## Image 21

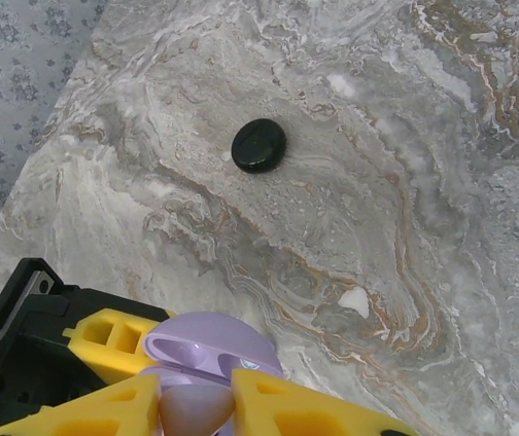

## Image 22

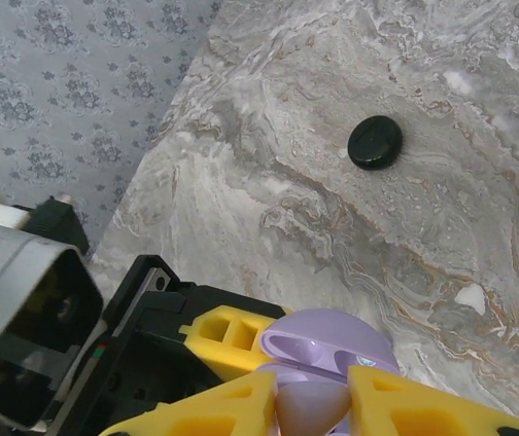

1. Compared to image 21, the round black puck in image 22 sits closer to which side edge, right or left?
Right.
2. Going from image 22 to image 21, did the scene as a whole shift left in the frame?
Yes.
